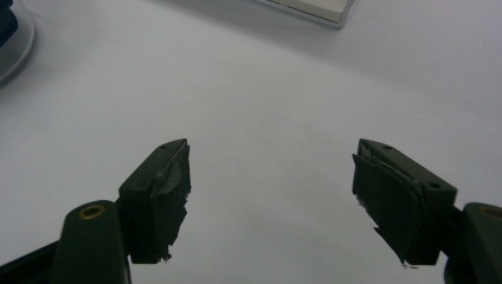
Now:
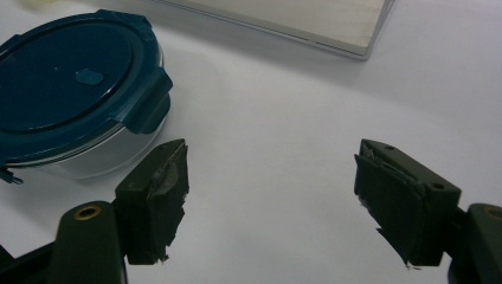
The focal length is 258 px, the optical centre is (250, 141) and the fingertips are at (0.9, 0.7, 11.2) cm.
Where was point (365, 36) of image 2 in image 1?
[340, 0]
